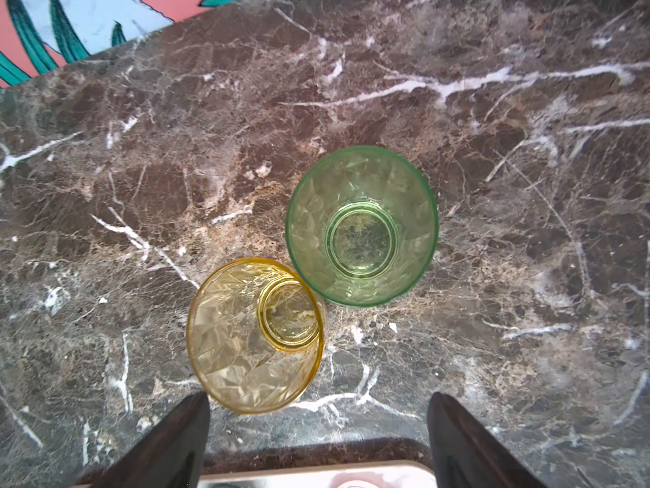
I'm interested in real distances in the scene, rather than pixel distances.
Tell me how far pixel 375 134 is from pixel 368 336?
0.166 m

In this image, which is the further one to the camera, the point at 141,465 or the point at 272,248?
the point at 272,248

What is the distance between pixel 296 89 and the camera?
0.263 metres

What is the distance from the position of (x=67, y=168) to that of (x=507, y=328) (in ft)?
1.497

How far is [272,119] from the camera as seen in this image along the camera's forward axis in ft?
0.866

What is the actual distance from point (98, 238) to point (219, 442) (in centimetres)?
22.9

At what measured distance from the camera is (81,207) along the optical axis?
287mm

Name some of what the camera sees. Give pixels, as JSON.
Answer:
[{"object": "short green glass", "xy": [362, 226]}, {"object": "short amber glass", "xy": [255, 334]}]

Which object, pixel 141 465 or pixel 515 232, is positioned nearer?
pixel 141 465

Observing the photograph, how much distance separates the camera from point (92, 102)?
29.6 cm

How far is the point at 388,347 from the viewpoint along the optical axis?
23.1cm

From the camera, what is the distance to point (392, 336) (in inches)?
9.09

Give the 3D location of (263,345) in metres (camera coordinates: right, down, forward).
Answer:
(-0.056, 0.087, 0.246)

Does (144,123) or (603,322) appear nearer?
(603,322)

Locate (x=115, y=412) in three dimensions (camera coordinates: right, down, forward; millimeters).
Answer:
(-210, 158, 261)

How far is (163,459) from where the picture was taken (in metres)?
0.067

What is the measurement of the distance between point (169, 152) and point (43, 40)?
0.188m

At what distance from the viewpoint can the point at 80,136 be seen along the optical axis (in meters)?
0.295
